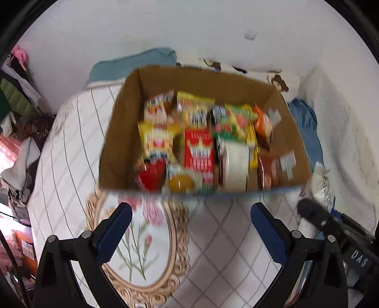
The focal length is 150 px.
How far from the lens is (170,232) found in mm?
236

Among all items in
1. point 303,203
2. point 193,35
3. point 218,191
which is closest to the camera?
point 303,203

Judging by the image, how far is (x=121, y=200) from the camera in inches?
9.55

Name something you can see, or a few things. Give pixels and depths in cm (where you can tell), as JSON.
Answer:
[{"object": "brown cardboard box", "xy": [123, 133], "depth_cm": 22.3}, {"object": "white wall", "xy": [189, 31]}, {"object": "white quilted cover", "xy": [227, 248], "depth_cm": 23.0}]

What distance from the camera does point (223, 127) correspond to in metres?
0.26

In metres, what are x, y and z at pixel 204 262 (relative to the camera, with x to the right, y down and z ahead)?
(0.027, 0.186, 0.220)

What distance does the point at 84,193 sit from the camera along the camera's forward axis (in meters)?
0.23

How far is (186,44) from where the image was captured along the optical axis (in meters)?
0.79

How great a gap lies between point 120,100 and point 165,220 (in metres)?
0.22

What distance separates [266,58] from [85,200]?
1.32 m

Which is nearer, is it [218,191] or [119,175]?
[119,175]

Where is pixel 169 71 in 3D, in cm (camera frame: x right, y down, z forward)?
(-4.3, -18.0, 25.6)

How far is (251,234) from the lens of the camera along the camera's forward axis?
24.2cm

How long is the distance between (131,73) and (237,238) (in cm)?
37.2

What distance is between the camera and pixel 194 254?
224mm

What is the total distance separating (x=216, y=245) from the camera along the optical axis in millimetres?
231

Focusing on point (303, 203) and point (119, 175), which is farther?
point (119, 175)

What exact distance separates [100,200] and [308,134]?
123.4cm
